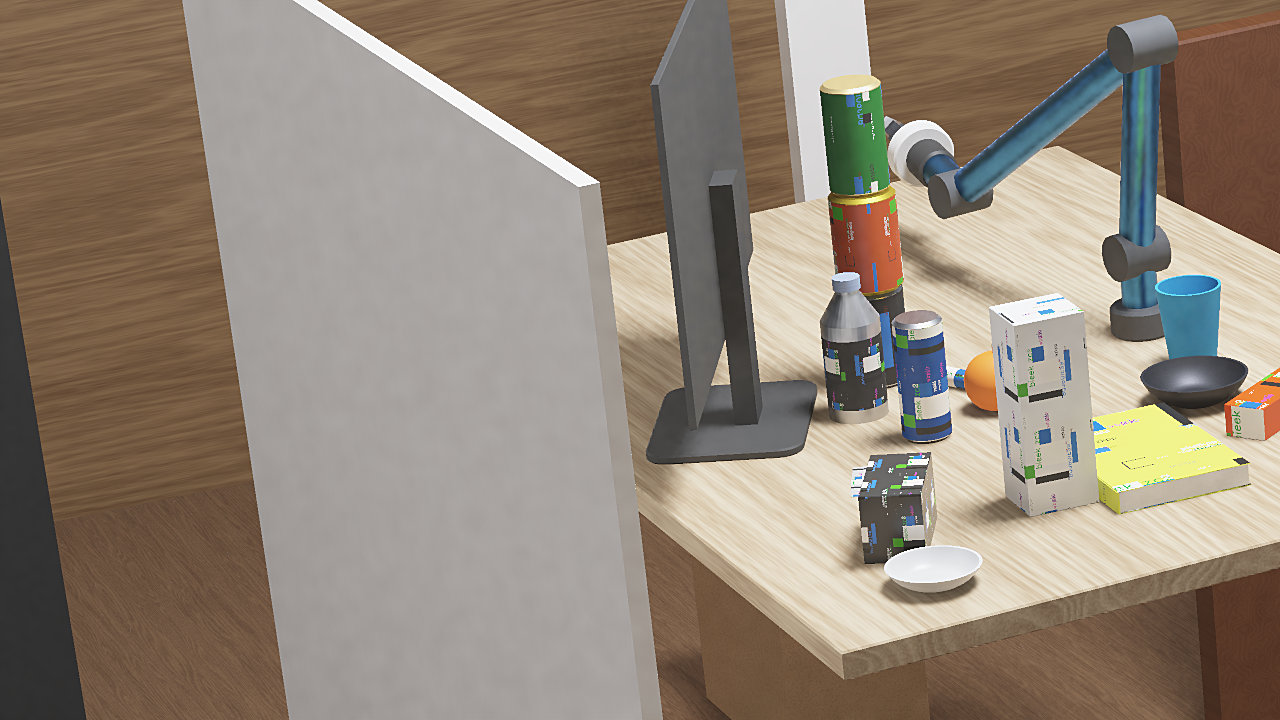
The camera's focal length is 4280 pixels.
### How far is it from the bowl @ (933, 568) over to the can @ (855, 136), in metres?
0.6

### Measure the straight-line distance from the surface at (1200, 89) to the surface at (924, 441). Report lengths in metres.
1.2

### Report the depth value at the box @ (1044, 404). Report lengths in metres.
4.2

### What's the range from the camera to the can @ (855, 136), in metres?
4.6

